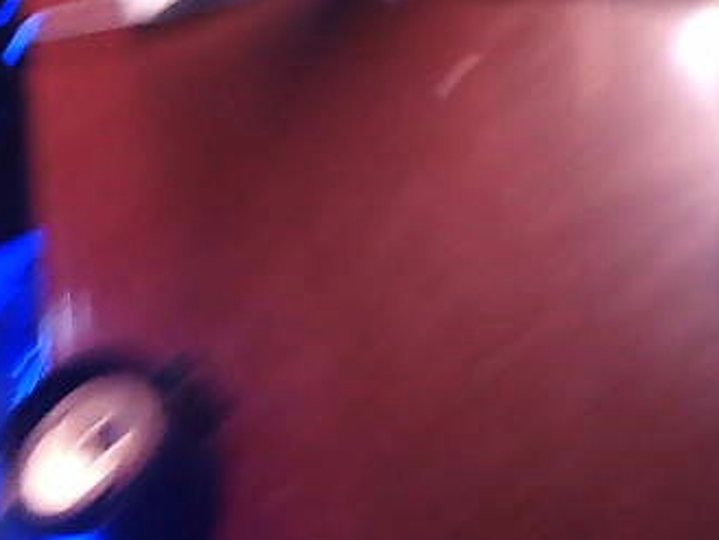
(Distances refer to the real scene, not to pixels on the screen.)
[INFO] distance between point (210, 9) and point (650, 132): 8.9 inches
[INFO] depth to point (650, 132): 13.5 inches
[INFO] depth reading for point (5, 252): 31.7 inches
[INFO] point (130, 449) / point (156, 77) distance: 8.3 inches
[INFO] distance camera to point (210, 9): 18.5 inches
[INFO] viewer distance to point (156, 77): 18.0 inches
